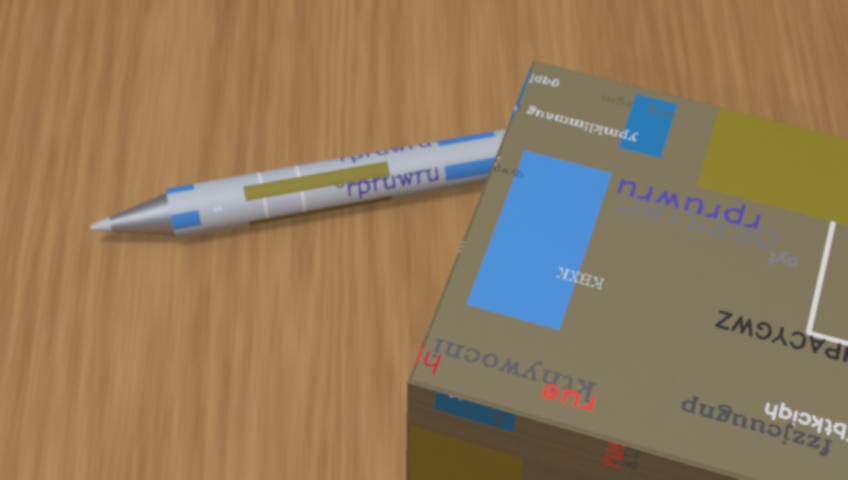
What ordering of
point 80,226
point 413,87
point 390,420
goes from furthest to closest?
point 413,87 → point 80,226 → point 390,420

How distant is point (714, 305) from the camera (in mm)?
359

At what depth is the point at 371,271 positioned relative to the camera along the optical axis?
0.43 m

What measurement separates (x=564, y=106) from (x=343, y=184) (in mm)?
74

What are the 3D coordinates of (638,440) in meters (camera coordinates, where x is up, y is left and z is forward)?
(-0.042, -0.045, 0.338)

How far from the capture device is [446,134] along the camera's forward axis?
0.46 meters

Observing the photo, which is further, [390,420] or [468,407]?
[390,420]

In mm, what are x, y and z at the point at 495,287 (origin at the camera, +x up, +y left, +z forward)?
(-11, -16, 361)

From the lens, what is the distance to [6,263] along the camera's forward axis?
0.43 metres

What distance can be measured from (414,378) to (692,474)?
62 mm

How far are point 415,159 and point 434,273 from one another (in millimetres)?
32

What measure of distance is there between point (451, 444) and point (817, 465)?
80 mm

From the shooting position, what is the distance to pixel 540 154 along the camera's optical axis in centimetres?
38.4

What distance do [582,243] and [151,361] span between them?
4.76 inches

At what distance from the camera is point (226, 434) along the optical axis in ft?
1.33

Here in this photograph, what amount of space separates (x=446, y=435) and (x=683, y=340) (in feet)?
0.18

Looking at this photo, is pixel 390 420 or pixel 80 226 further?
pixel 80 226

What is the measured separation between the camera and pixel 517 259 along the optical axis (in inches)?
14.38

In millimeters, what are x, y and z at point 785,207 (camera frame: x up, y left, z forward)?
(8, -84, 375)

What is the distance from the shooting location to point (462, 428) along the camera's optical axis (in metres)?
0.35

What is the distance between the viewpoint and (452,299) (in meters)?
0.36

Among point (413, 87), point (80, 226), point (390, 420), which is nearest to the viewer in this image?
point (390, 420)
